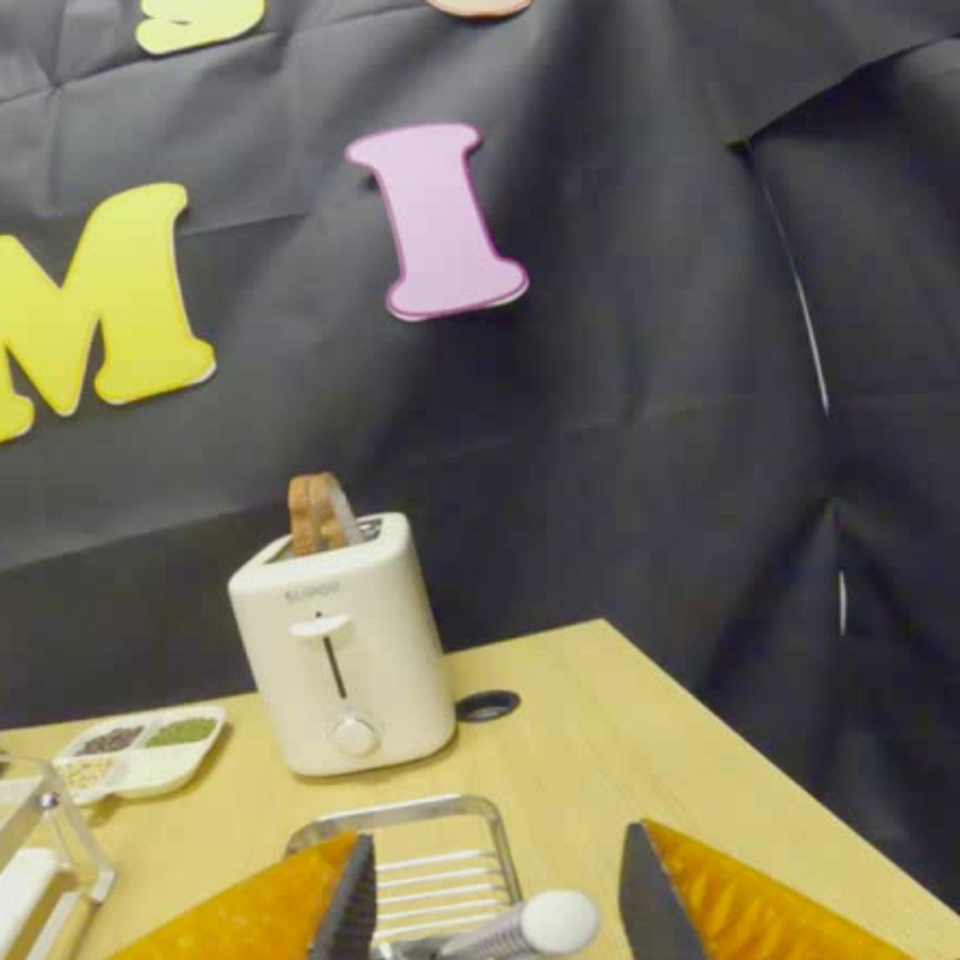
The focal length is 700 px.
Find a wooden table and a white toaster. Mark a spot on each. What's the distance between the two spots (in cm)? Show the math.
Wooden table: pixel (608, 701), depth ≈ 45.9 cm
White toaster: pixel (342, 647), depth ≈ 40.0 cm
Offset across the image ≈ 17.3 cm
Depth offset = 45.9 - 40.0 = 5.9 cm
Distance = sqrt(offset across the image^2 + depth offset^2) = sqrt(17.3^2 + 5.9^2) = 18.3 cm
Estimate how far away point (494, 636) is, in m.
0.744
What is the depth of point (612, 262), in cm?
70.6
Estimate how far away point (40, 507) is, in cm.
63.5
